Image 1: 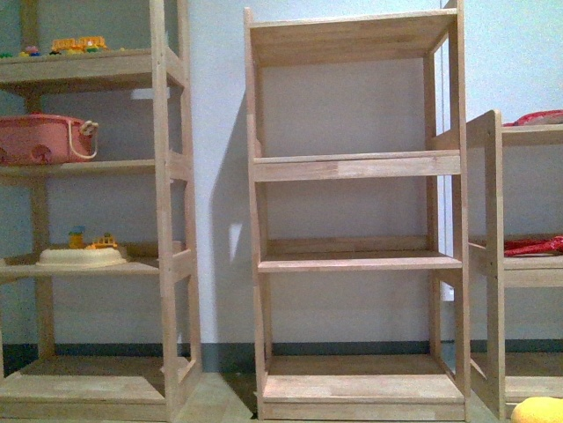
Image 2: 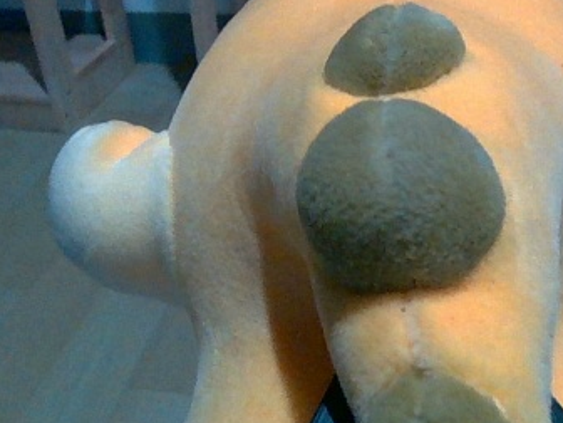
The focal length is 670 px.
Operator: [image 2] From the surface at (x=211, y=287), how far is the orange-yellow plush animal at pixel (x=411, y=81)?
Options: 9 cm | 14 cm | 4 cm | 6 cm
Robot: 6 cm
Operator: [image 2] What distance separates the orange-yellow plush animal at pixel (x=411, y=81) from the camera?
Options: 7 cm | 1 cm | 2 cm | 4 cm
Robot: 7 cm
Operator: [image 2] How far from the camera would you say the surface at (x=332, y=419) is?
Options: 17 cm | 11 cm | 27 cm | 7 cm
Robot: 7 cm
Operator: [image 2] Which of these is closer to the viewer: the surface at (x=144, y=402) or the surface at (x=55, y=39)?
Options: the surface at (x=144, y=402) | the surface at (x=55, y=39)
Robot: the surface at (x=144, y=402)
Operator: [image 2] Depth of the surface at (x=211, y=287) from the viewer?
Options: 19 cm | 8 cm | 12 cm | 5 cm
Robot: 12 cm
